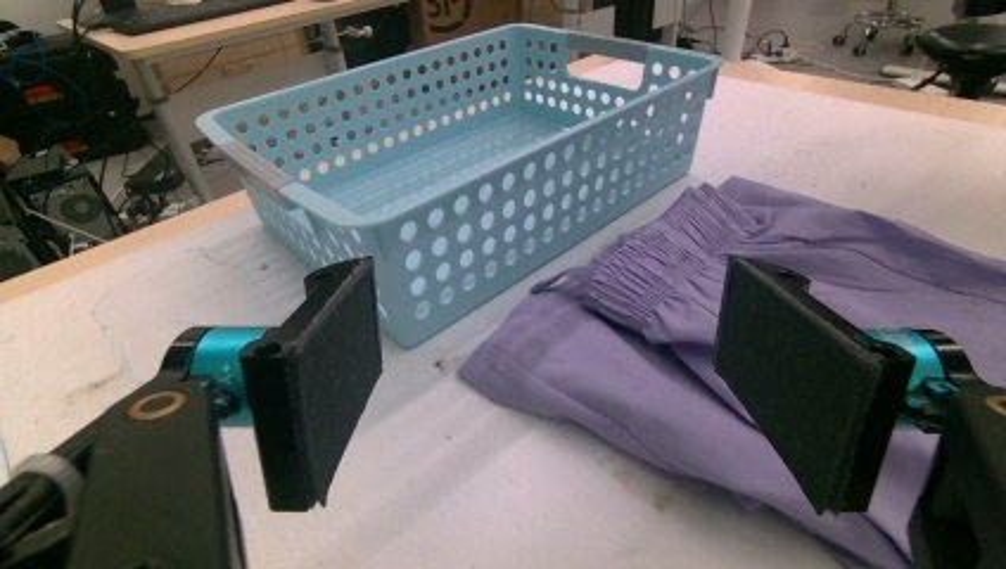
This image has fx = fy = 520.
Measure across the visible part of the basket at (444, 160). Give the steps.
Actual size ≈ 30.0 cm
Edges: (278, 238), (701, 112)
Apparent size = sqrt((701 - 278)^2 + (238 - 112)^2) = 441 px
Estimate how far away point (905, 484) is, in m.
0.17
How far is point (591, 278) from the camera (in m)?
0.27
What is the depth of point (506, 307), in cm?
28.5
